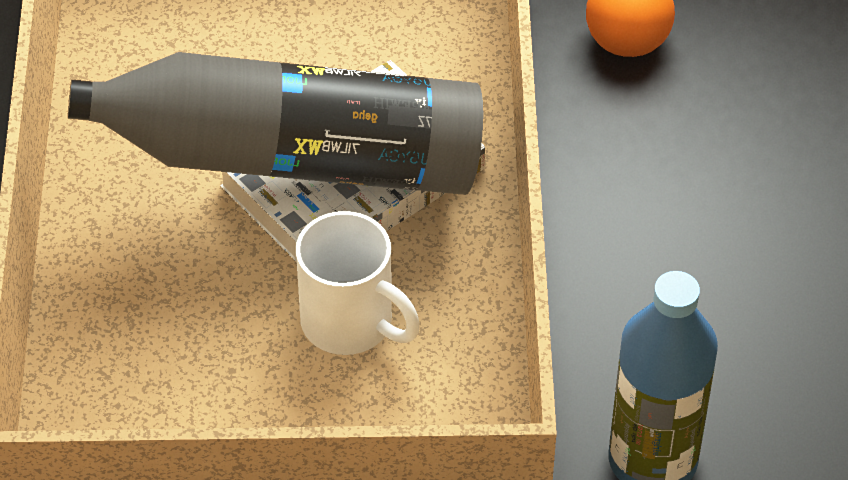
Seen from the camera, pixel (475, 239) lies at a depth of 1.90 m.
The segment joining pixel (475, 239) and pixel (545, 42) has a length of 0.22 m.
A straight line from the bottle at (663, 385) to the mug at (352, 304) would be 0.26 m long.
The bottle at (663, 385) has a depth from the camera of 1.65 m.
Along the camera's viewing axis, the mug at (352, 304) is 1.78 m out.
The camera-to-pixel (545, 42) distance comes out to 2.04 m.
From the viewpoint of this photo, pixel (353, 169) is 1.83 m away.
